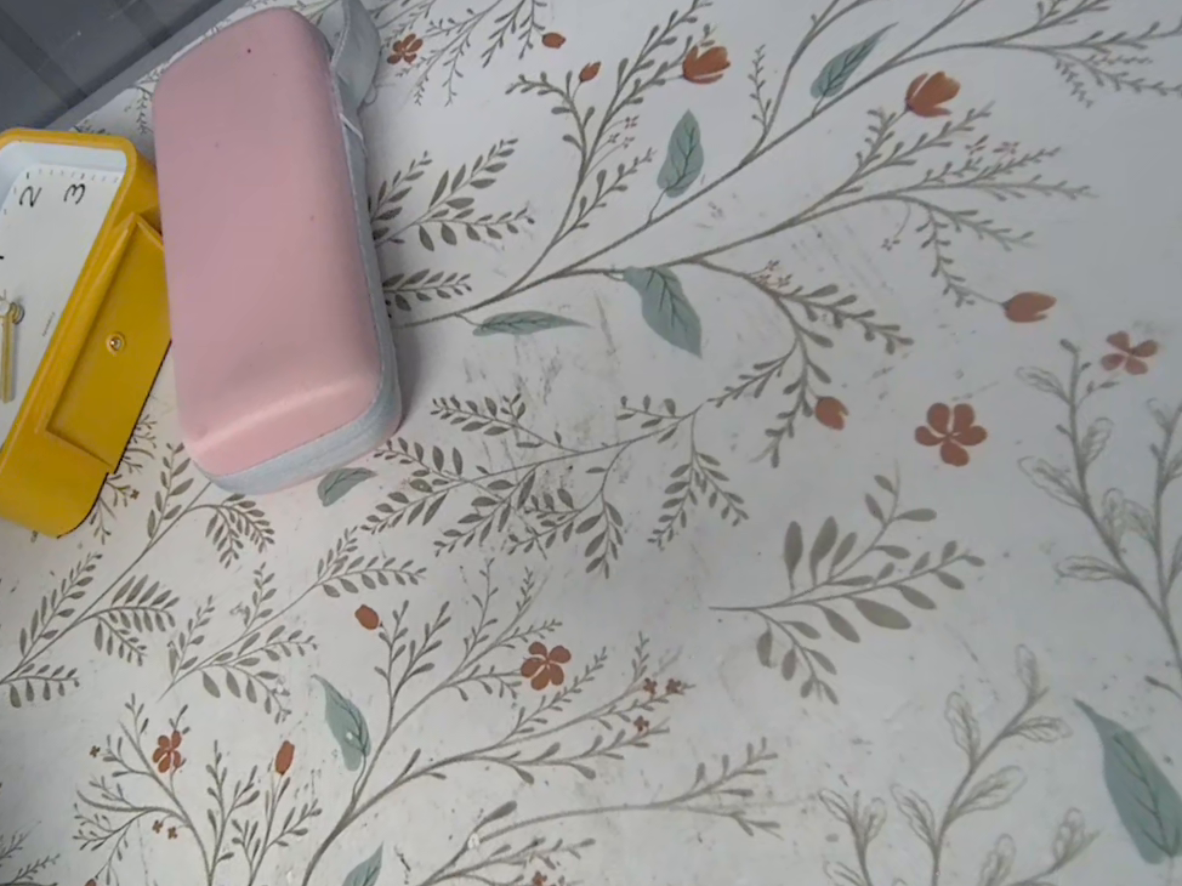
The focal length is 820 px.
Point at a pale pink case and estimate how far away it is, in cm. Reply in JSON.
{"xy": [280, 370], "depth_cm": 25.8}
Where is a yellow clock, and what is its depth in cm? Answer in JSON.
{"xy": [22, 361], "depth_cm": 32.2}
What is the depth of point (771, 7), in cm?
28.5
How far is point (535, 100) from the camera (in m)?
0.310
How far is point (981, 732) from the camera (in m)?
0.204
